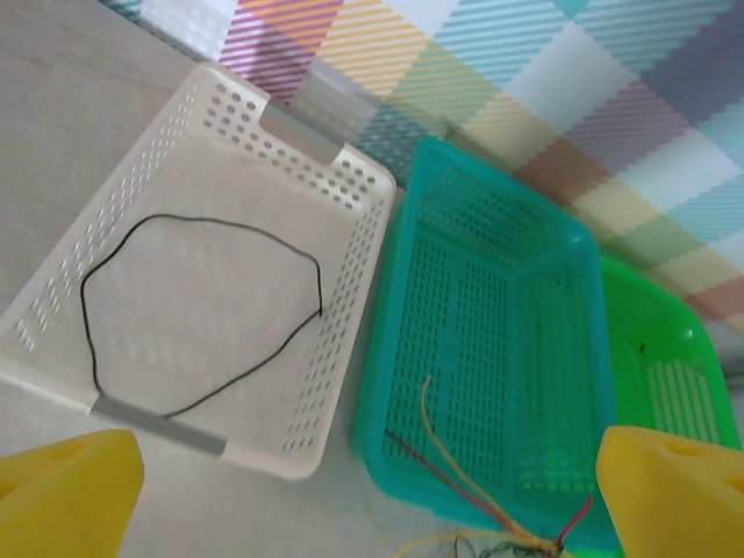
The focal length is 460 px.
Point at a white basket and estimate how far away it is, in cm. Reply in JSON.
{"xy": [194, 301], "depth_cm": 38.8}
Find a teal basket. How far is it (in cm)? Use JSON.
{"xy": [492, 305], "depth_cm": 56.6}
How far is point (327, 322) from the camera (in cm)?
41.8
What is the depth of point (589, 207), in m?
0.56
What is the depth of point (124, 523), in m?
0.09
